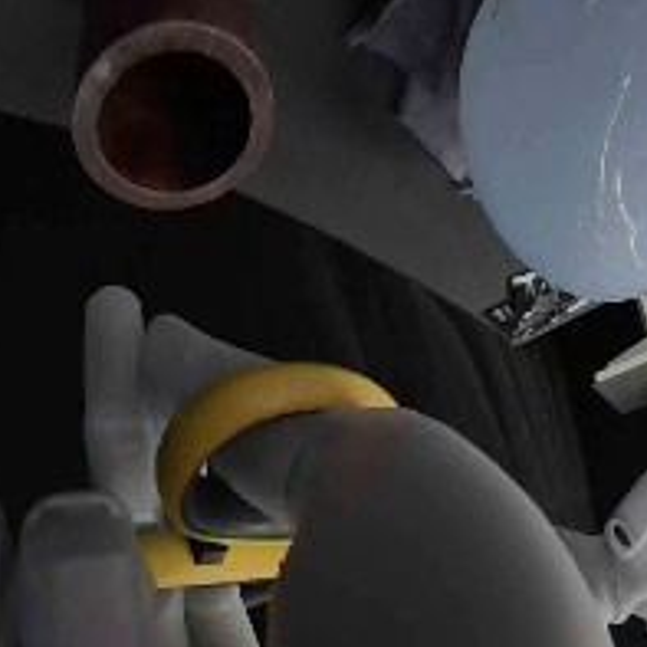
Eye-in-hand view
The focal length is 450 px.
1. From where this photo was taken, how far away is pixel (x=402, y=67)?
30.3 cm.
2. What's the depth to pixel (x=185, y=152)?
21.1 cm.
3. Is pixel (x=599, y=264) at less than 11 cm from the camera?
Nope.
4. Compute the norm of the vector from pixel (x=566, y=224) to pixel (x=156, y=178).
19.6 cm.
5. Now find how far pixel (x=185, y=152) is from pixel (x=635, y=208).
21.1 cm.
